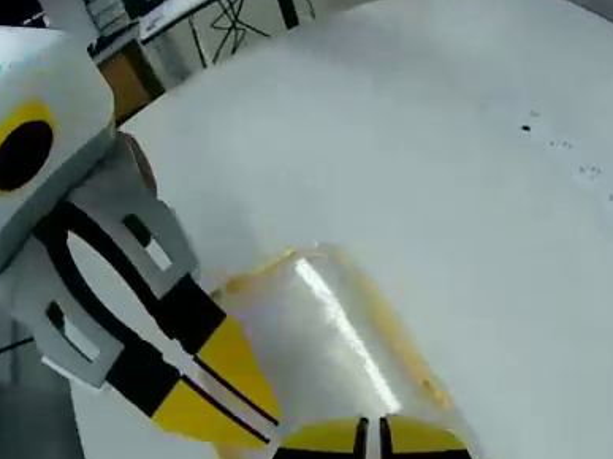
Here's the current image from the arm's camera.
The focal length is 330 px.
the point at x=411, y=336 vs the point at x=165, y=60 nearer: The point at x=411, y=336
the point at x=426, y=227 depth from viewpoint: 26 cm
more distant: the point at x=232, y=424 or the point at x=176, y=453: The point at x=176, y=453
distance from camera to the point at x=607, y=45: 38 cm
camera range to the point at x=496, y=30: 44 cm
